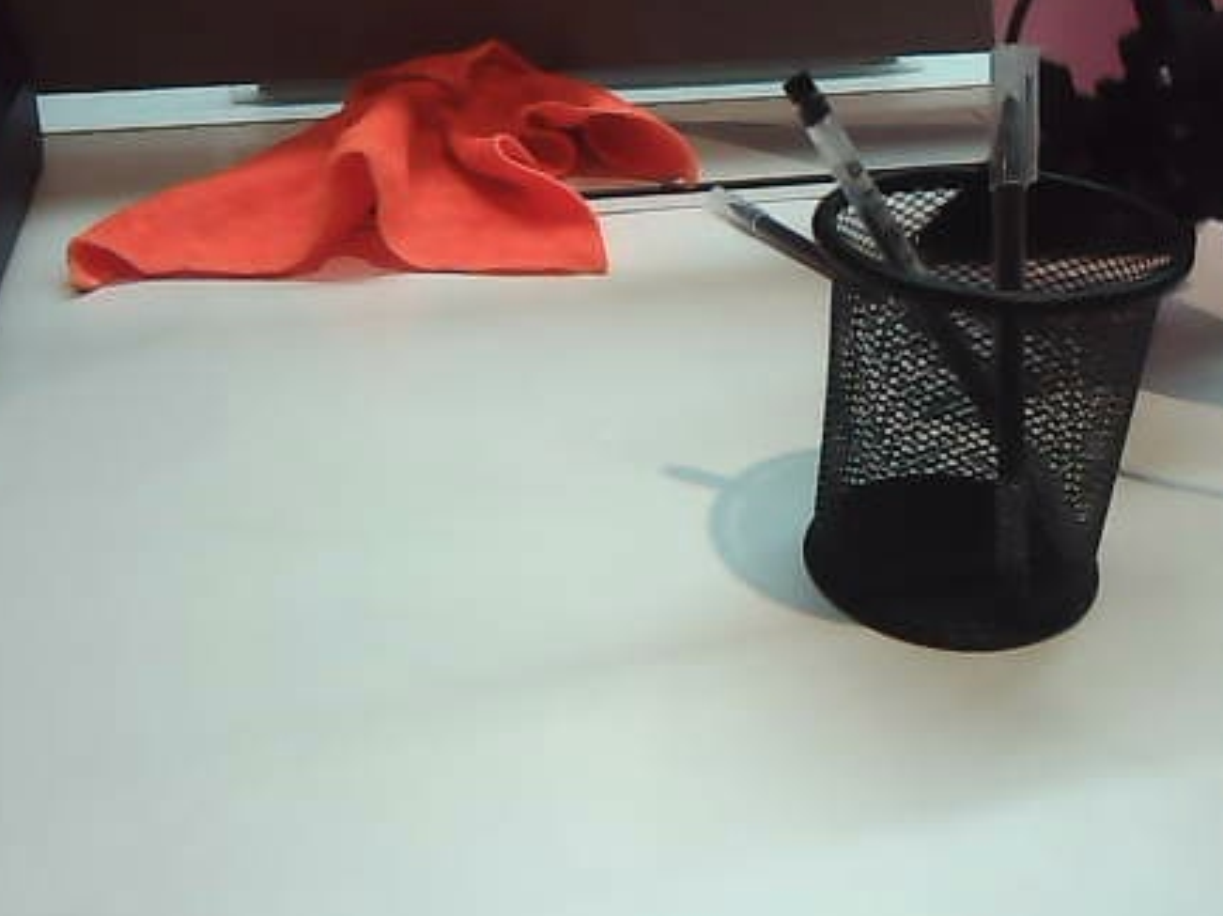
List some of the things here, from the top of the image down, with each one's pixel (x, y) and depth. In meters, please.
- pen: [818, 119]; 0.306 m
- red cloth: [446, 162]; 0.574 m
- black mesh pen holder: [976, 432]; 0.303 m

